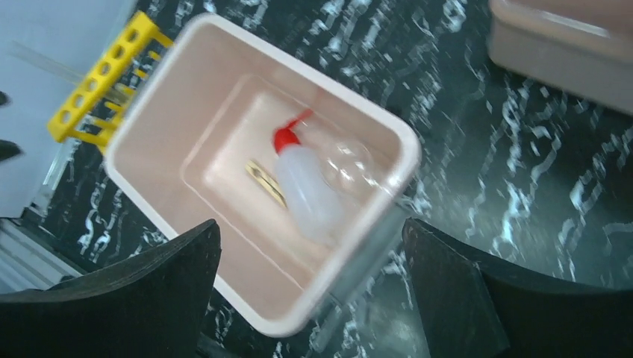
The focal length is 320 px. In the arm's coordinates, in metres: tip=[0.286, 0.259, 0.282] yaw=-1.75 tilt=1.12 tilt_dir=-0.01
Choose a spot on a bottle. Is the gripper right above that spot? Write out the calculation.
Bottle: at (313, 201)
Where the gripper would land: (361, 236)
Offset right in the image: about -0.070 m
Offset up in the image: about 0.046 m
Image right, in the arm's axes = (cos(yaw), sin(yaw)) = (cos(-1.75), sin(-1.75)) = (-0.178, -0.984)
Image up, in the arm's axes = (-sin(yaw), cos(yaw)) = (0.984, -0.178)
Move = offset right * image right + offset up * image up = -0.070 * (-0.178, -0.984) + 0.046 * (0.984, -0.178) = (0.058, 0.061) m
New position = tip + move = (0.286, 0.259) + (0.058, 0.061) = (0.344, 0.320) m
Length of the move = sqrt(0.058^2 + 0.061^2) = 0.084 m
Lined up (within 0.02 m)? 0.084 >= 0.02, so no
